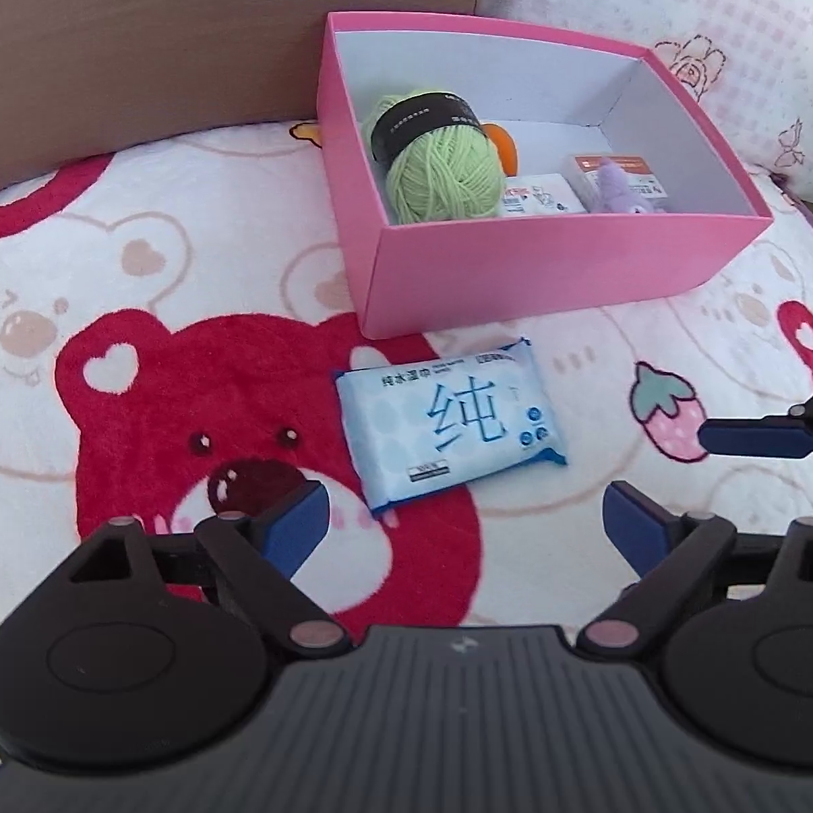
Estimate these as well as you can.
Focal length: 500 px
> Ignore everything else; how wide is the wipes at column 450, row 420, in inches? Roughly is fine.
My estimate is 3 inches.
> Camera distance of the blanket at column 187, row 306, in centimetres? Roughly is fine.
About 28 centimetres.
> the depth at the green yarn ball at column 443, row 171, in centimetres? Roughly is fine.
That's 29 centimetres.
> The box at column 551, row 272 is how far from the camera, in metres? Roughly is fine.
About 0.29 metres from the camera.
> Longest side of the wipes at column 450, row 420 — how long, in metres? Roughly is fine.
About 0.12 metres.
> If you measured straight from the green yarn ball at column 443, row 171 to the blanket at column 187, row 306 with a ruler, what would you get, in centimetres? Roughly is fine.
approx 18 centimetres
